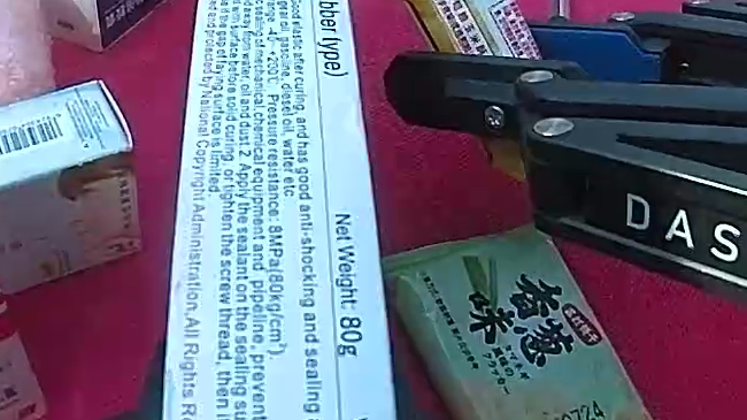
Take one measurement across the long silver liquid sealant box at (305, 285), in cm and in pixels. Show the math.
Physical size ≈ 2.8 cm
Endpoints: (170, 285), (382, 285)
Size in the image = 382 − 170 = 212 px
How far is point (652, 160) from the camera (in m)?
0.09
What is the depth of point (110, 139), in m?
0.15
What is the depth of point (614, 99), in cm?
11.8
